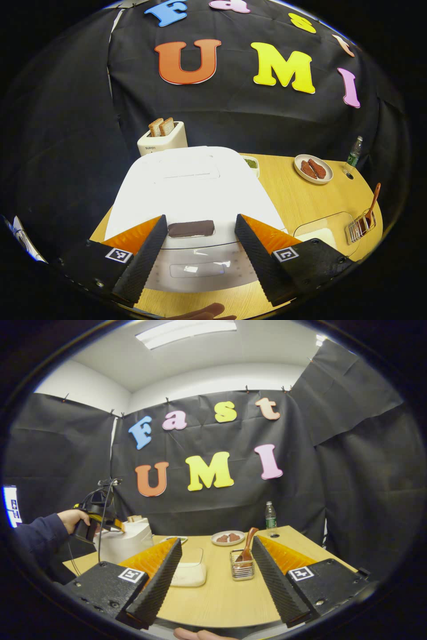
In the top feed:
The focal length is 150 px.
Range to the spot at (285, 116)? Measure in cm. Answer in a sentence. The distance between the lens and the spot at (285, 116) is 59.1 cm.
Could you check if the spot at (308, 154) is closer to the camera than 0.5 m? No.
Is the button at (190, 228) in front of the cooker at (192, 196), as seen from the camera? Yes.
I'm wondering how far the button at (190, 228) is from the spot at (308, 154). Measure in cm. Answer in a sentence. The real-world distance between the spot at (308, 154) and the button at (190, 228) is approximately 78.8 cm.
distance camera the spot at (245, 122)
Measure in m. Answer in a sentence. The depth of the spot at (245, 122) is 0.630 m.
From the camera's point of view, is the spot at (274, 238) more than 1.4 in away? Yes.
